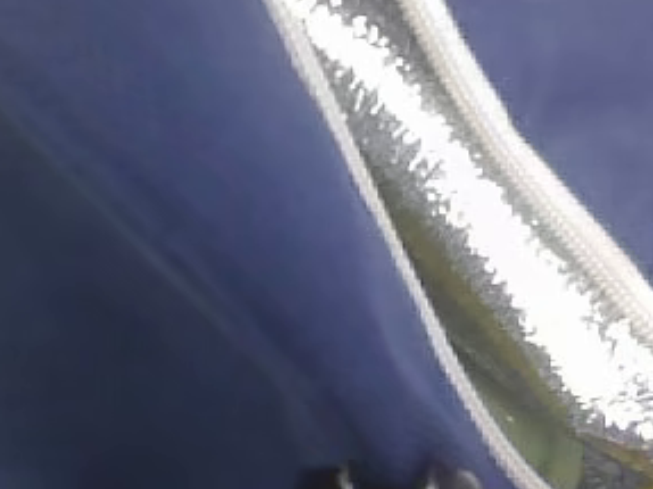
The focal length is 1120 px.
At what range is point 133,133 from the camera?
0.380 feet

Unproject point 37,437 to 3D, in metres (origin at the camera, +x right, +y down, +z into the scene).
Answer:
(-0.035, 0.023, 0.136)

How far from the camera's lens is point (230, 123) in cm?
11.5

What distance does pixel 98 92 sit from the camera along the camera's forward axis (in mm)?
114

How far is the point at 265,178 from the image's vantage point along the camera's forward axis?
0.116m

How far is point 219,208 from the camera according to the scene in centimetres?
11.6

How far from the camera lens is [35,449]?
0.448 ft

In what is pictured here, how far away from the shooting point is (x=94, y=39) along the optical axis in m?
0.113

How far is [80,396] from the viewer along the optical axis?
135 millimetres

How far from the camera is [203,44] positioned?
0.377ft
